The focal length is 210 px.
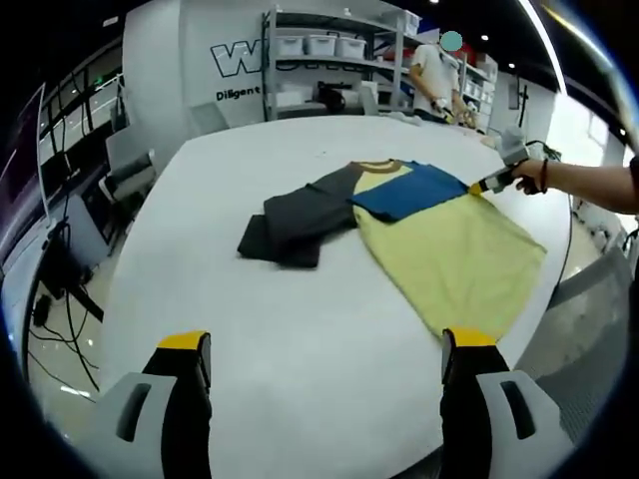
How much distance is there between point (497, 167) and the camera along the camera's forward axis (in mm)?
625

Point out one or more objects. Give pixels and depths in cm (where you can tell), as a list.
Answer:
- big white table (300, 339): 17.8 cm
- shirt (439, 248): 26.3 cm
- person (436, 75): 105.6 cm
- shelves (329, 50)

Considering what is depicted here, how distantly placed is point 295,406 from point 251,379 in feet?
0.146

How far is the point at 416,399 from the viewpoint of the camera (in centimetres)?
13.0

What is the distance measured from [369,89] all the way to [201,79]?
196.7 centimetres

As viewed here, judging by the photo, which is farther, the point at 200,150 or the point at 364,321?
the point at 200,150

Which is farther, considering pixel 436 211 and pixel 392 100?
pixel 392 100

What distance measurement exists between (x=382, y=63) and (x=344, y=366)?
2.735m

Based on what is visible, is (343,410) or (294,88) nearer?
(343,410)

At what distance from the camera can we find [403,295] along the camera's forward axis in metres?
0.213

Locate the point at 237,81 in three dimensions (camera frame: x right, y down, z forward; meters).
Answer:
(-1.016, -1.854, 1.813)

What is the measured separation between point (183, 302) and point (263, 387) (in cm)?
13.4

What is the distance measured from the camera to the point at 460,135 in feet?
3.341

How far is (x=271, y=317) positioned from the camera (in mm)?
194

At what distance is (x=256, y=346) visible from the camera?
170mm

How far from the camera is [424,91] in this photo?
3.772ft

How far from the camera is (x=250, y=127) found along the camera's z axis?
85.0cm

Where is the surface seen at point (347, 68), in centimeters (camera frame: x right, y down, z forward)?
(33.1, -237.0, 221.3)
